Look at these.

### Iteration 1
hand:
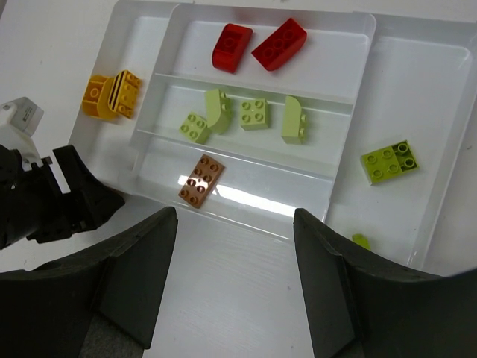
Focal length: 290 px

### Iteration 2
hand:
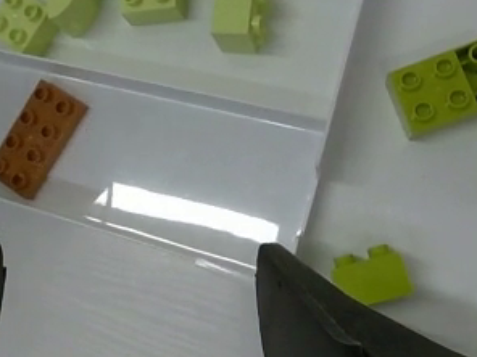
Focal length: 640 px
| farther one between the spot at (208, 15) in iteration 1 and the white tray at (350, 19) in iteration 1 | the spot at (208, 15) in iteration 1 |
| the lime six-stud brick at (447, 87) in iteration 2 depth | 0.308 m |
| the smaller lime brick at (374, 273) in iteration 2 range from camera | 0.290 m |
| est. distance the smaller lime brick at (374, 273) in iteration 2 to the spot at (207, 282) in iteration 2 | 0.089 m |
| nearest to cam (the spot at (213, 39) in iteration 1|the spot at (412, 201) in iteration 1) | the spot at (412, 201) in iteration 1 |
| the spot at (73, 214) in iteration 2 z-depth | 0.348 m |
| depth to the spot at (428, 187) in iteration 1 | 0.300 m |
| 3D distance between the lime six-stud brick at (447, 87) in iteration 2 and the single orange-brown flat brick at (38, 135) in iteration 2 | 0.215 m |
